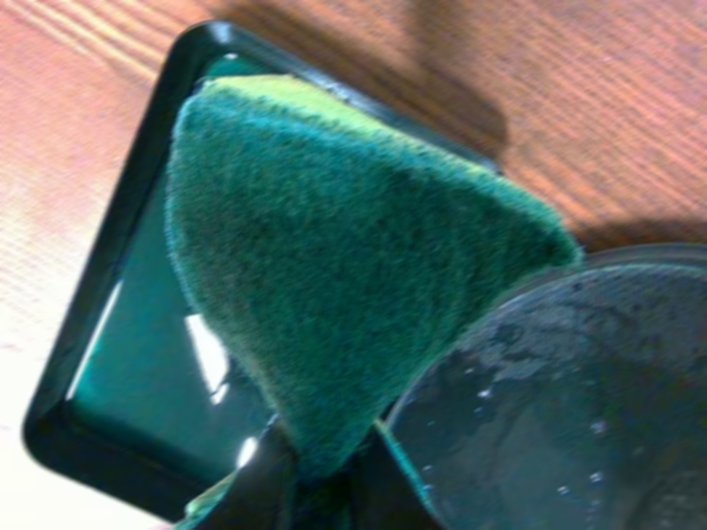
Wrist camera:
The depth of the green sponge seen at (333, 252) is 6.7 cm.
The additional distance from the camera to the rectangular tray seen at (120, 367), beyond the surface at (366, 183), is 23.3 cm.
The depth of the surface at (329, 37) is 26.6 cm.
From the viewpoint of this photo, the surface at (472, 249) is 6.7 cm away.
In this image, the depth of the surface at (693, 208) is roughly 29.7 cm.
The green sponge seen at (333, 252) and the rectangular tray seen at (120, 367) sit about 28.3 cm from each other.
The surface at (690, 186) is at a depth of 29.4 cm.
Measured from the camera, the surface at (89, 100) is 26.6 cm away.
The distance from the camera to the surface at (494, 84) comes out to 27.6 cm.
